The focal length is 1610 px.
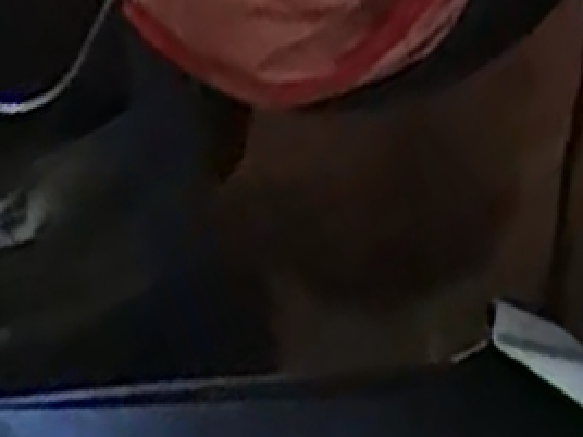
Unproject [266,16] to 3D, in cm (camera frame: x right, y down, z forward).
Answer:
(-0.9, -7.7, 61.3)

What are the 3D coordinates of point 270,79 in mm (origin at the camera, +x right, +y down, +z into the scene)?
(-8, -55, 635)

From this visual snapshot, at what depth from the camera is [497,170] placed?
0.894 metres

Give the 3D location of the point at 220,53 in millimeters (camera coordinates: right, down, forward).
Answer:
(-27, -64, 631)

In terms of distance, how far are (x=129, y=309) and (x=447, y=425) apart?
8.05 inches

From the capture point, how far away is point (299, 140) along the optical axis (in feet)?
2.829

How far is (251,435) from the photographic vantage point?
59.9cm

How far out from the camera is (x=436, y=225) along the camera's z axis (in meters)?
0.898

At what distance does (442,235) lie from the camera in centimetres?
90.9

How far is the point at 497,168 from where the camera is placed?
892mm

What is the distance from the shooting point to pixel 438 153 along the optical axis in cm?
85.9

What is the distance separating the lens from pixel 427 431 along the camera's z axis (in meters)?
0.597

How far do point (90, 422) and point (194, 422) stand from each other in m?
0.040

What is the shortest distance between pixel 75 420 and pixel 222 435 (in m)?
0.054

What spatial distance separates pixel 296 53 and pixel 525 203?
32.9 centimetres

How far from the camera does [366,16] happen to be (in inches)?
24.73
